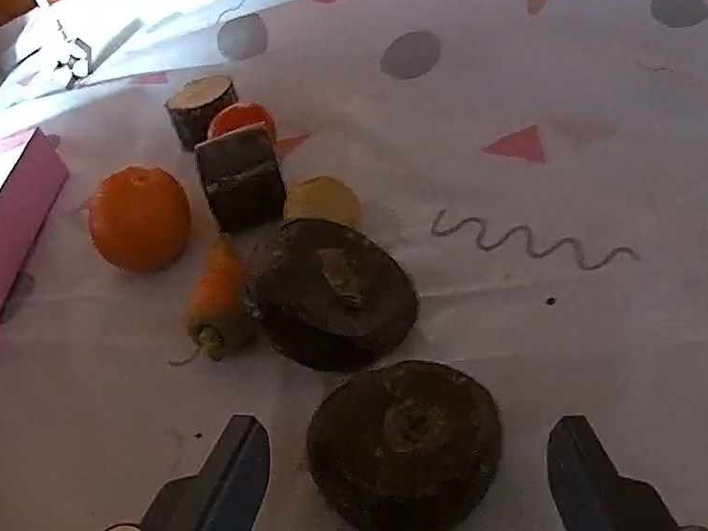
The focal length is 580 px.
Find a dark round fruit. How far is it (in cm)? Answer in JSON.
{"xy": [403, 459], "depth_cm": 11.9}
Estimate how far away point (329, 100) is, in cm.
25.9
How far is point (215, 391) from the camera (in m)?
0.162
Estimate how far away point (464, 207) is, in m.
0.197
